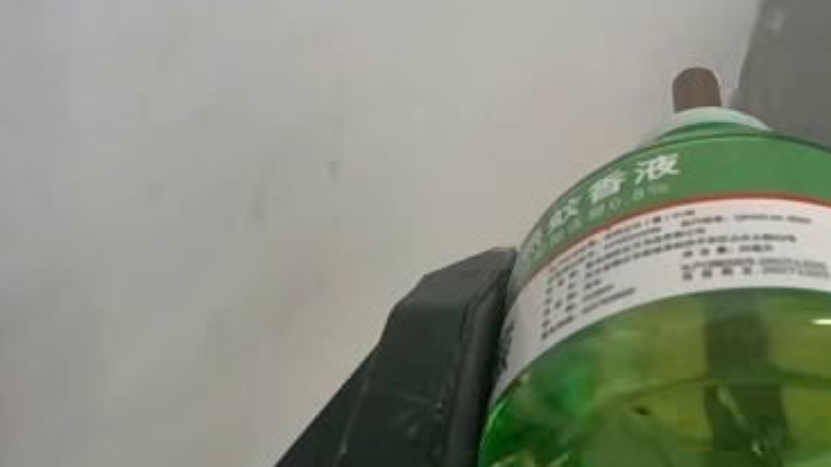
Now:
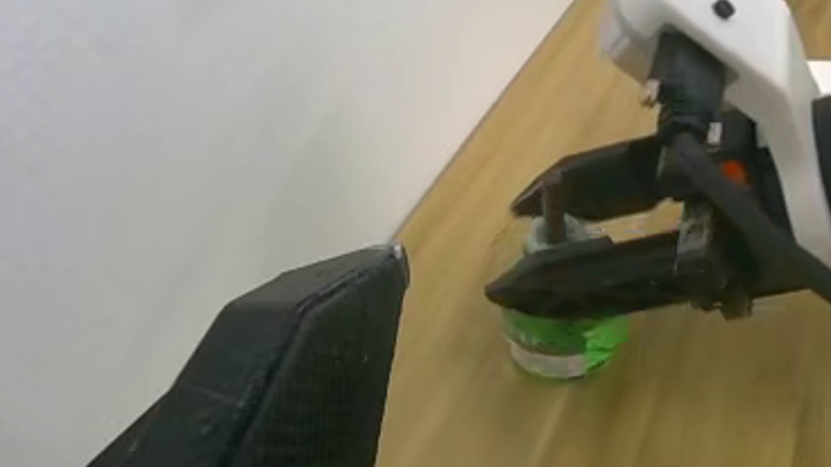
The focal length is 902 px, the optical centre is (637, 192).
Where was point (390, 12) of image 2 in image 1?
hidden
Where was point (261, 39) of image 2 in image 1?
[354, 322]
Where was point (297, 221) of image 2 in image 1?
out of view
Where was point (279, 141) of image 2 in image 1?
hidden
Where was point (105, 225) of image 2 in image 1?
out of view
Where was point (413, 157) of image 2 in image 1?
hidden
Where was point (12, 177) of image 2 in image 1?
[111, 438]
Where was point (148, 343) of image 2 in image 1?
out of view
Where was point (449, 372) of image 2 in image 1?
out of view
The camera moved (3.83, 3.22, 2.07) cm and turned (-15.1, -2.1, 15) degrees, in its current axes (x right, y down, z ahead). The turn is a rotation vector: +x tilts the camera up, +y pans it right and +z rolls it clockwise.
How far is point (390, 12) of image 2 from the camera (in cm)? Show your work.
Same point in image 1: hidden, so can't triangulate
Depth by eye ≈ 33.8 cm
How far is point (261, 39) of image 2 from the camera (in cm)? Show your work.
Same point in image 1: (354, 322)
Lens distortion: small
Without the rotation = (354, 322) rotated by (15.1, 2.1, -15) degrees = (405, 149)
Parallax in x = 405 − 261 = 144 px
Pixels from centre = 405 − 637 = -232 px
Depth = (focal length × move right − pixels from centre × move ahead) ÷ parallax = (902 × 3.83 − (-232) × 2.07) ÷ 144 = (3454.66 − (-480.24)) ÷ 144 = 3934.9 ÷ 144 = 27.3 cm
